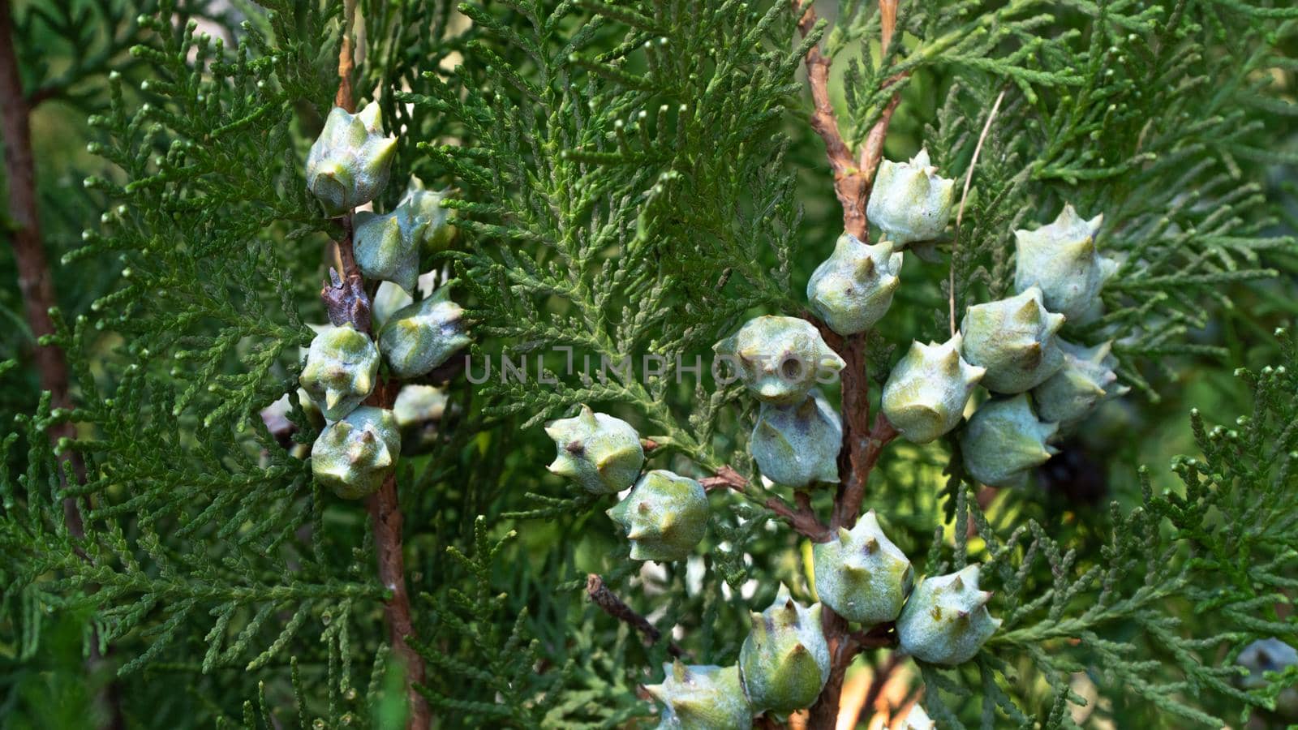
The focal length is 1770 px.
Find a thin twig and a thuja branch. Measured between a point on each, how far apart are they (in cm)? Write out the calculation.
Thin twig: at (962, 211), depth ~ 29.7 cm
Thuja branch: at (383, 397), depth ~ 29.0 cm
Gap in the image plane ~ 10.1 cm
Depth gap = 29.7 - 29.0 = 0.7 cm
Straight-line distance = sqrt(gap in the image plane**2 + depth gap**2) = sqrt(10.1**2 + 0.7**2) = 10.1 cm
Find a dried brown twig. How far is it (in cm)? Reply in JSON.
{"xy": [625, 612], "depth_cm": 29.5}
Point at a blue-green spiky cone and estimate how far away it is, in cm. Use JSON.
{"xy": [779, 358], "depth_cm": 26.8}
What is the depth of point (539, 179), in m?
0.287
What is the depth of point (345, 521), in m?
0.361
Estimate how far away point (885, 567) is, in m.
0.268
